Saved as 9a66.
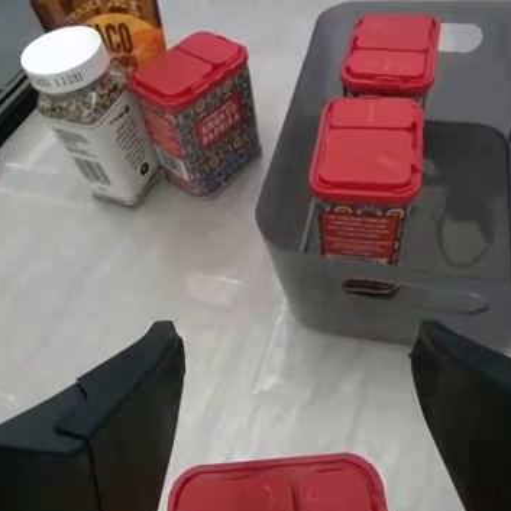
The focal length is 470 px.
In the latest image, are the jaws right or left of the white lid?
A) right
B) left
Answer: A)
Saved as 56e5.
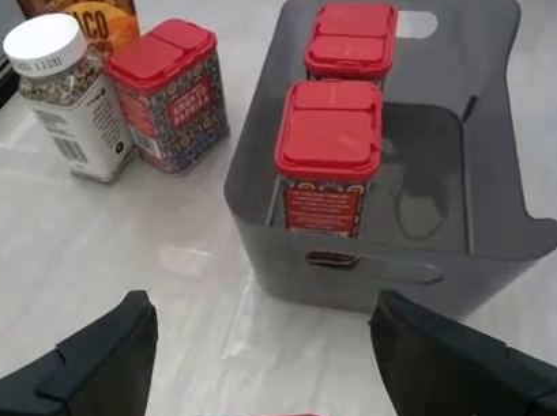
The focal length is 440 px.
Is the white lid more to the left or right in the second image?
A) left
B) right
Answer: A)
